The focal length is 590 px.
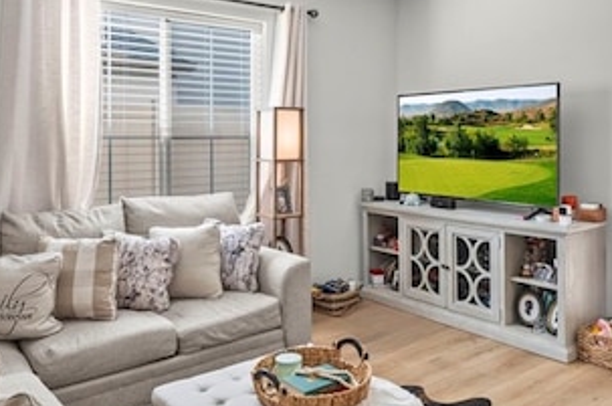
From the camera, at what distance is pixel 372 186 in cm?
481

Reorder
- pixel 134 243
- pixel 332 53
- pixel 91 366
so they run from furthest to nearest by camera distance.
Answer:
1. pixel 332 53
2. pixel 134 243
3. pixel 91 366

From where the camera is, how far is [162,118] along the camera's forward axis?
3.75 m

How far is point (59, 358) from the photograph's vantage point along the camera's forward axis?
246 centimetres

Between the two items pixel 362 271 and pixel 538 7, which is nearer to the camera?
pixel 538 7

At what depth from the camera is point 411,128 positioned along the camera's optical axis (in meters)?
4.35

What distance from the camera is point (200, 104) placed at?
3.90 m

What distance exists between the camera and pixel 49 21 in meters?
3.16

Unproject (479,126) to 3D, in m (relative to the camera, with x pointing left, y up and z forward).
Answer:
(-1.17, 0.53, 3.88)

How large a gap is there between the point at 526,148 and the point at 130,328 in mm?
2526

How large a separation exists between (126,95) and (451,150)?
219 cm

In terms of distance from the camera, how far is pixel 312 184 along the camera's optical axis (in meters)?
4.42

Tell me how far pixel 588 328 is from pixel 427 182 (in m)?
1.44

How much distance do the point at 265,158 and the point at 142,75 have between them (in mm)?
945

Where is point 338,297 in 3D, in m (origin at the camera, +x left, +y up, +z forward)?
(-0.24, -0.66, 4.29)

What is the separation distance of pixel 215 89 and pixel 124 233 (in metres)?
1.20

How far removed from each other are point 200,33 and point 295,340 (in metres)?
2.06

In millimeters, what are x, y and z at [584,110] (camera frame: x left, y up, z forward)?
(-1749, 589, 3582)

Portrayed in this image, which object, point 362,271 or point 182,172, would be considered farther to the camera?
point 362,271

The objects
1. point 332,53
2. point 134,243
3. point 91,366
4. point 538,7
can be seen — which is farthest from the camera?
point 332,53

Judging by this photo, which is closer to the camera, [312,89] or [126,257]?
[126,257]

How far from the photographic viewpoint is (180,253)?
311 cm

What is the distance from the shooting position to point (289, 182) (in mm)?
4086
